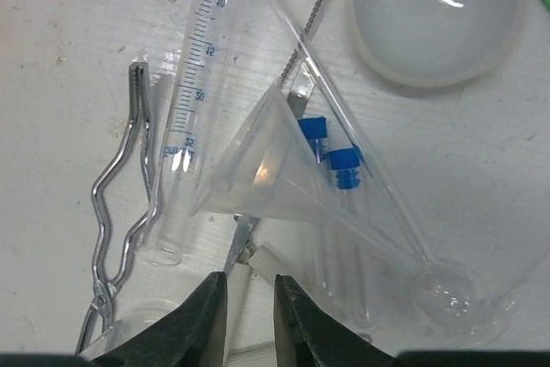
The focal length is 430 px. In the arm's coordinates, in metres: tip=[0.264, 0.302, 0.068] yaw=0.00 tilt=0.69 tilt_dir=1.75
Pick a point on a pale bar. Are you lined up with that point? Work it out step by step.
Pale bar: pixel (263, 261)
Spot straight below the gripper: (269, 241)
Offset right in the picture ~ -0.003 m
Offset up in the picture ~ -0.010 m
Picture right, in the arm's axes = (cos(yaw), sin(yaw)) = (cos(0.00), sin(0.00)) = (1.000, 0.000)
Picture up, in the arm's axes = (-sin(yaw), cos(yaw)) = (0.000, 1.000)
Move = offset right * picture right + offset up * picture up = -0.003 * (1.000, 0.000) + (-0.010) * (0.000, 1.000) = (-0.003, -0.010) m
Target = tip + move = (0.264, 0.302) + (-0.003, -0.010) = (0.261, 0.292) m
Distance to move = sqrt((-0.003)**2 + (-0.010)**2) = 0.010 m
Lined up (within 0.02 m)? 0.010 < 0.02, so yes
